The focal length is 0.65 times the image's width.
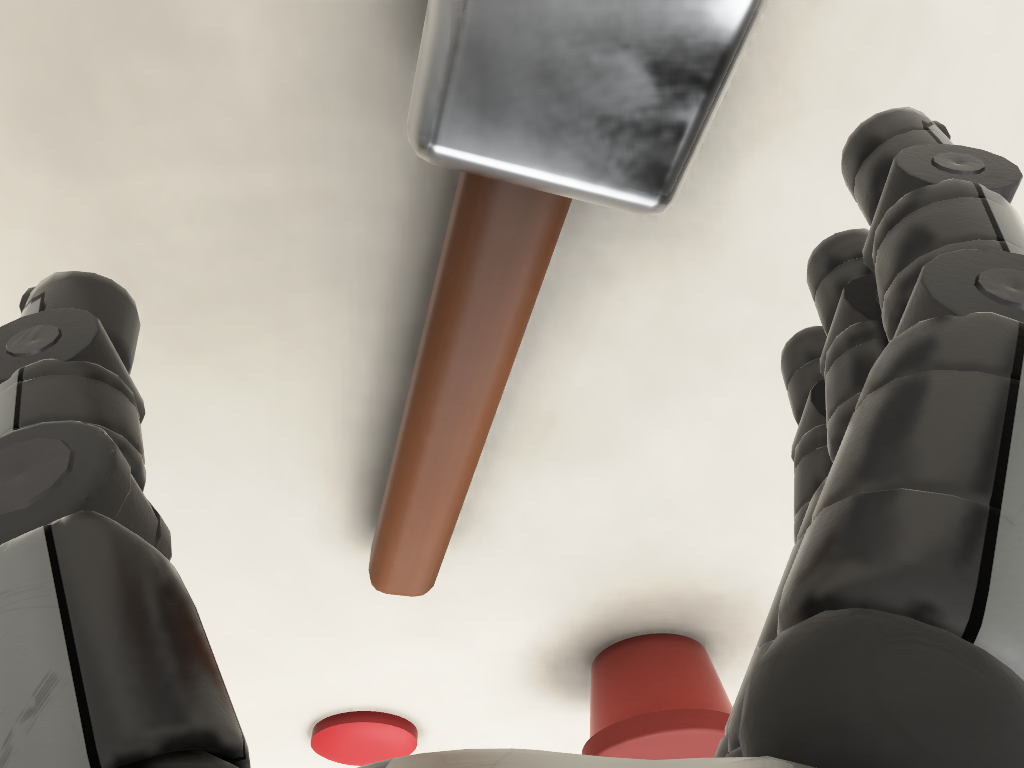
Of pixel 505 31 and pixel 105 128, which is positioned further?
pixel 105 128

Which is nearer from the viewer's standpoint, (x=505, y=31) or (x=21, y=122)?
(x=505, y=31)

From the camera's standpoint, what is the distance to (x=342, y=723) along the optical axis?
1.202ft

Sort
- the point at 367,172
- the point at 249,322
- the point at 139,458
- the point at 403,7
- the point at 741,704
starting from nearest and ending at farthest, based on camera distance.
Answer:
the point at 741,704 → the point at 139,458 → the point at 403,7 → the point at 367,172 → the point at 249,322

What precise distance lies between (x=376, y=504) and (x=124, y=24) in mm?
169

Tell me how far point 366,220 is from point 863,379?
128 mm

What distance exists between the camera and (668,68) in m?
0.115

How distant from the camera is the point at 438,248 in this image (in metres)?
0.186

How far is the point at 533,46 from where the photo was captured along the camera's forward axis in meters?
0.112

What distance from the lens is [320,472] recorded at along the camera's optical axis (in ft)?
0.796

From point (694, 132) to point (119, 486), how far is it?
0.109 m

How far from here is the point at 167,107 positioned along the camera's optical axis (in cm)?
15.8

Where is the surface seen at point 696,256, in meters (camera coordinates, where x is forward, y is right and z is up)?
(0.192, 0.052, 0.036)

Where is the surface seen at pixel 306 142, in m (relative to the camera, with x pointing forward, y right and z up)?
(0.165, -0.050, 0.059)

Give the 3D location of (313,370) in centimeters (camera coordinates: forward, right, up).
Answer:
(21.2, -6.2, 0.4)

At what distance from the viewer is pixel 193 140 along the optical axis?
16.3 centimetres

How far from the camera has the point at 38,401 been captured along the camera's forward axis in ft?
0.316

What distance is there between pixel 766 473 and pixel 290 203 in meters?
0.192

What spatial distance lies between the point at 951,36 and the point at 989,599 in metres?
0.163

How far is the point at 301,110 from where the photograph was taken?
160mm

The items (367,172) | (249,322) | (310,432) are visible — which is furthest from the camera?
(310,432)

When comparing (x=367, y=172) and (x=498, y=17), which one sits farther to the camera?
(x=367, y=172)

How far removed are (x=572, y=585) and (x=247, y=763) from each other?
9.48 inches
